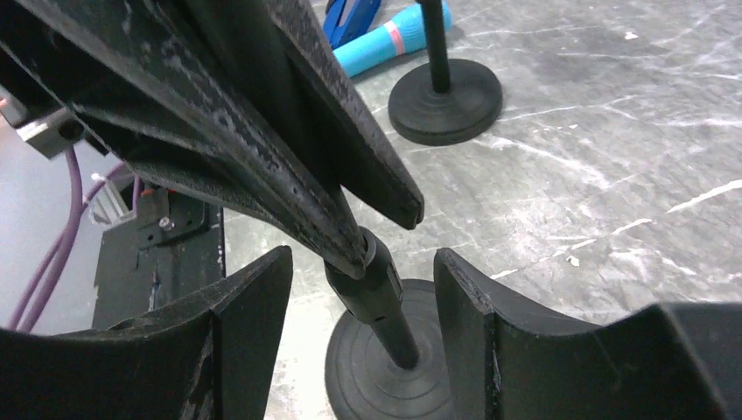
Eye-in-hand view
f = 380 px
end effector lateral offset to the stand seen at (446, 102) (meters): 0.068 right
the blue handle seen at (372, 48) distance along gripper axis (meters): 0.315
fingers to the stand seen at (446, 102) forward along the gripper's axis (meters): 0.218
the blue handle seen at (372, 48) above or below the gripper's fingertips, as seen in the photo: above
